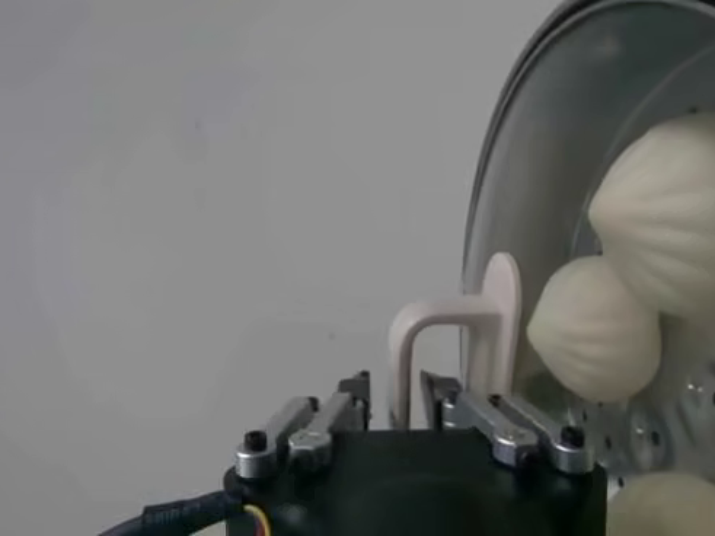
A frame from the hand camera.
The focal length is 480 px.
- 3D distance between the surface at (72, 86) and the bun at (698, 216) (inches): 21.6
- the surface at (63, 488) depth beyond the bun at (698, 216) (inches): 15.7
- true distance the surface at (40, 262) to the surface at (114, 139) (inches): 6.2
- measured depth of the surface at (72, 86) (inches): 19.4
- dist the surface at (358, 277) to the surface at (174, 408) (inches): 10.2
